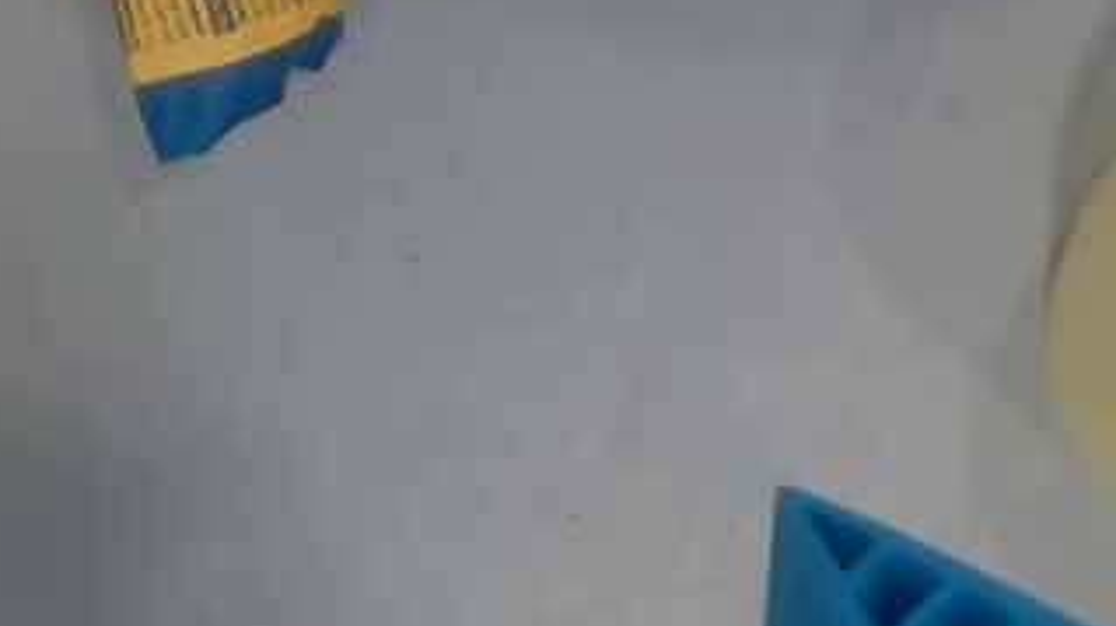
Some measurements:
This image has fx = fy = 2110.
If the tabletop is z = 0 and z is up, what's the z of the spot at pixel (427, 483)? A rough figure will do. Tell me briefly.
Its height is 0 mm.
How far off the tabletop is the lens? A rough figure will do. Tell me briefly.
The camera is at 352 mm.
